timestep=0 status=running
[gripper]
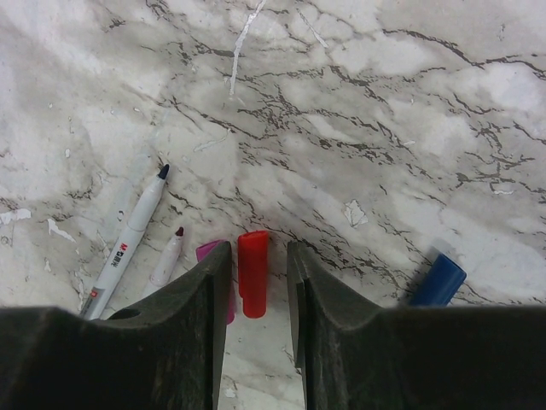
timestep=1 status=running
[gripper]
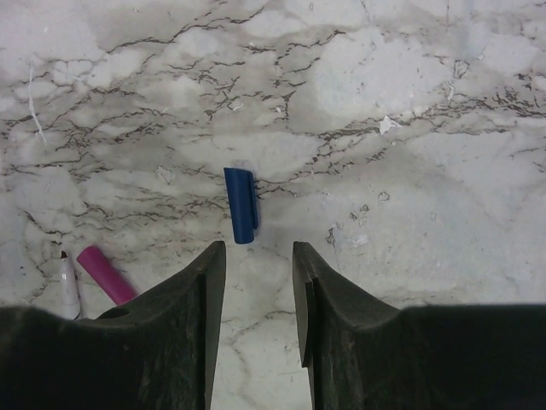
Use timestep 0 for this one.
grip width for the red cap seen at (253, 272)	14 millimeters
